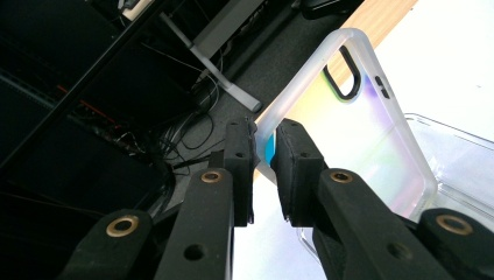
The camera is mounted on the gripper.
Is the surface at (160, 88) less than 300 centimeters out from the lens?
yes
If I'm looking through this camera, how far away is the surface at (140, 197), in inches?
51.9 inches
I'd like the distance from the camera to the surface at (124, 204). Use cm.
125.9 centimeters
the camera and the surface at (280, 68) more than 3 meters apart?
no
